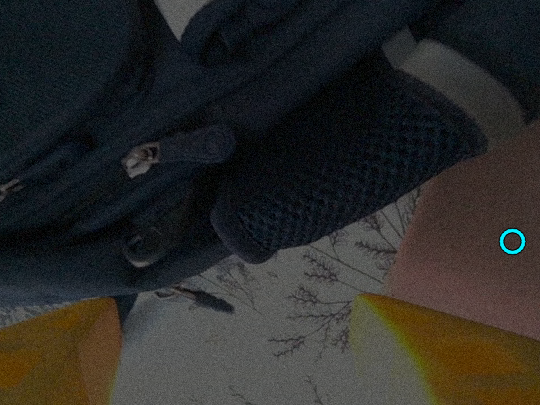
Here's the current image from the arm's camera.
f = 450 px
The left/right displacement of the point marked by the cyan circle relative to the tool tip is 4.3 in right.
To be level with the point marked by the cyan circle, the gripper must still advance 2.8 in.
